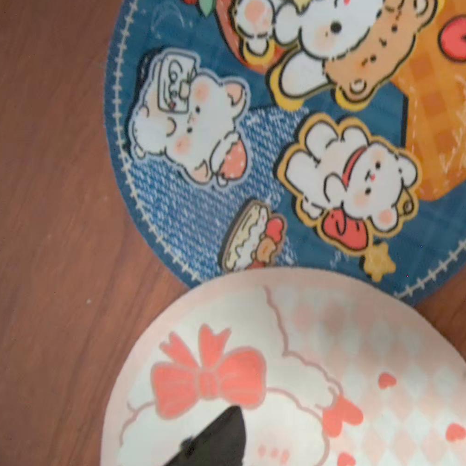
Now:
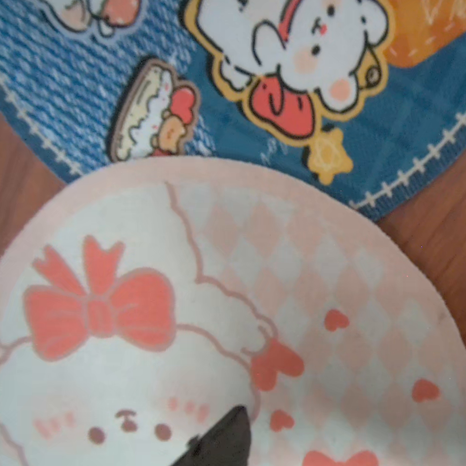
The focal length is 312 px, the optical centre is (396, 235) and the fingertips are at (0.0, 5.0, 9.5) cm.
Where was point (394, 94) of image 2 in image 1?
[423, 218]
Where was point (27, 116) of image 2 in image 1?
[163, 240]
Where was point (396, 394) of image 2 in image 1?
[433, 436]
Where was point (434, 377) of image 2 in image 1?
[462, 421]
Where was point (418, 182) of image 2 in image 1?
[443, 278]
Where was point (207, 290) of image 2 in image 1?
[291, 362]
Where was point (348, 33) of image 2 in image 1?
[390, 179]
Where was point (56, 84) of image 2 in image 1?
[186, 218]
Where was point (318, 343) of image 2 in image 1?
[373, 398]
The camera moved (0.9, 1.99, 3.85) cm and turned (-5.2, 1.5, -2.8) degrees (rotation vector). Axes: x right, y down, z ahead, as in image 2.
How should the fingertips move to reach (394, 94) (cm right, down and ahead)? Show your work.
Match in image 1: (423, 218)
Lens distortion: small
Corrected for the turn = (423, 218) rotated by (5.2, -1.5, 2.8) degrees = (416, 191)
Parallax in y = 191 - 94 = 97 px
Pixels from centre = 191 - 235 = -44 px
Depth = (focal length · move down - pixels from centre · move ahead) / parallax = (312 · 1.99 - (-44) · 3.85) / 97 = (620.88 - (-169.4)) / 97 = 790.28 / 97 = 8.1 cm
Right of the camera ≈ 0.0 cm
Down from the camera ≈ -3.5 cm
From the fingertips = (right, down, depth) - fingertips = (0.0, -3.5, 8.1) - (0.0, 5.0, 9.5) = (0.0, -8.5, -1.4) cm
If I closed now, would that point be between the fingertips? no
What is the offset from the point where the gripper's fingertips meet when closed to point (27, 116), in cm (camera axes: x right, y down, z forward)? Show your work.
Match in image 1: (163, 240)
Lens distortion: small
Corrected for the turn = (163, 240) rotated by (5.2, -1.5, 2.8) degrees = (150, 200)
Parallax in x = 150 - 27 = 123 px
Pixels from centre = 150 - 396 = -246 px
Depth = (focal length · move right - pixels from centre · move ahead) / parallax = (312 · 0.9 - (-246) · 3.85) / 123 = (280.8 - (-947.1)) / 123 = 1227.9 / 123 = 10.0 cm
Right of the camera ≈ -11.9 cm
Down from the camera ≈ -3.6 cm
From the fingertips = (right, down, depth) - fingertips = (-11.9, -3.6, 10.0) - (0.0, 5.0, 9.5) = (-11.9, -8.6, 0.5) cm
If I closed now, would that point be between the fingertips? no
